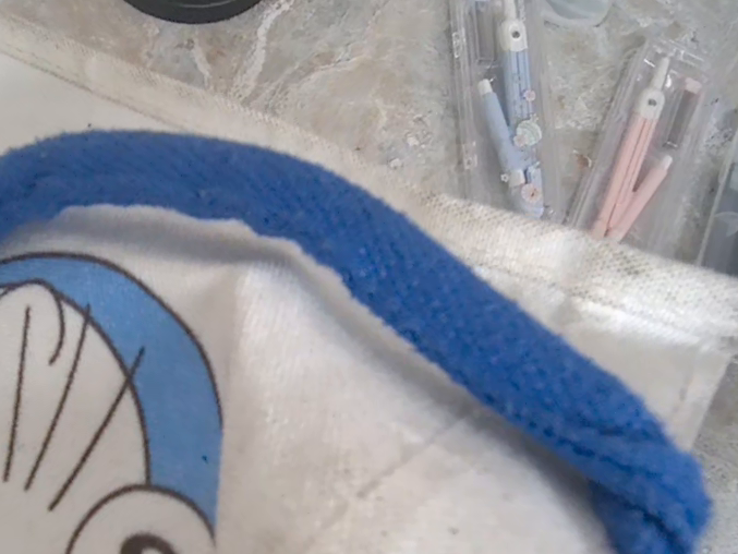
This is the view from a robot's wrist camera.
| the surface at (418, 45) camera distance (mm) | 434 |
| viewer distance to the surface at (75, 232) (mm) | 142 |
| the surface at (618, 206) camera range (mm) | 426 |
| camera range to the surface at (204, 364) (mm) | 129 |
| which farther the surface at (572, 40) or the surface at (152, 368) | surface at (572, 40) |
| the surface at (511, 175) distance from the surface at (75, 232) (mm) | 303 |
